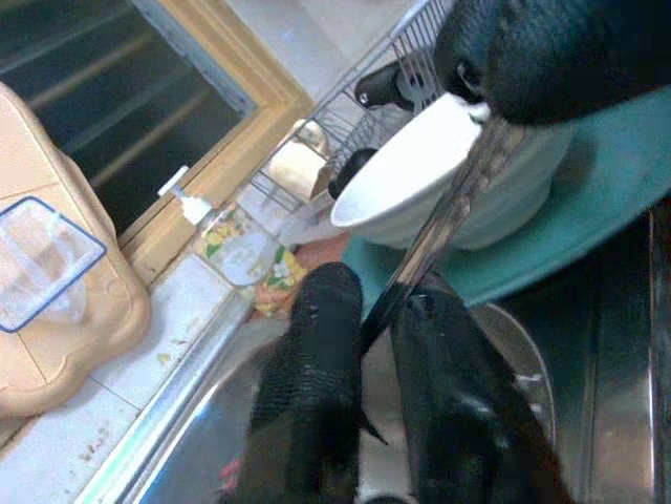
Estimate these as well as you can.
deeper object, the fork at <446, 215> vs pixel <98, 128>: pixel <98, 128>
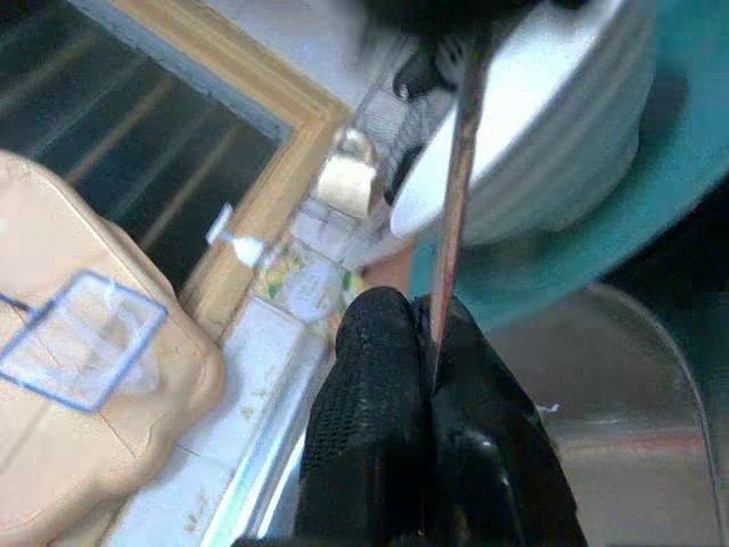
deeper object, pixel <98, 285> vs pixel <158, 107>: pixel <158, 107>
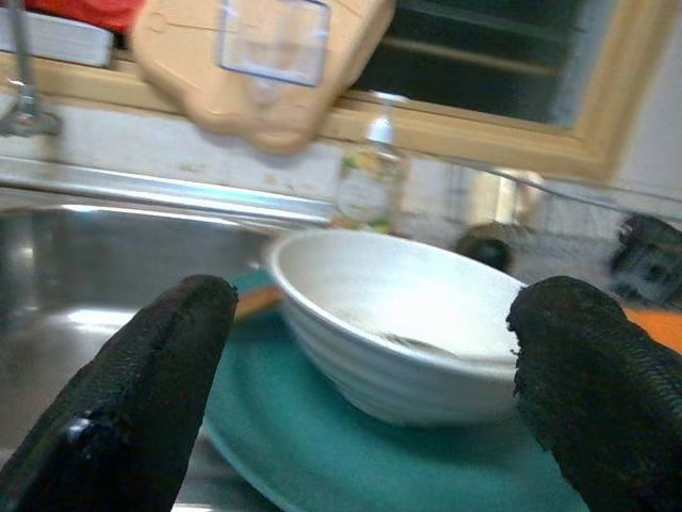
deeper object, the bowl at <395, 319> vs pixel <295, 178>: pixel <295, 178>
